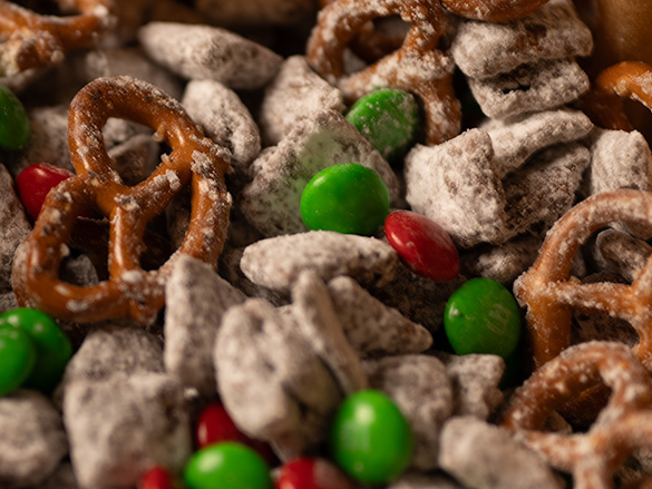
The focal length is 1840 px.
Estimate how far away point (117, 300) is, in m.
0.279
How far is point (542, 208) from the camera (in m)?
0.296
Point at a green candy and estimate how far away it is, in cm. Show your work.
Location: (371, 437)
Endpoints: (356, 391), (385, 482)
Apparent size = sqrt((385 - 356)**2 + (482 - 391)**2) = 96 px
True size ~ 1.3 cm
Distance from the camera = focal length * true size / apparent size = 1840 * 1.3 / 96 = 24.9 cm
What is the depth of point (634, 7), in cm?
30.7
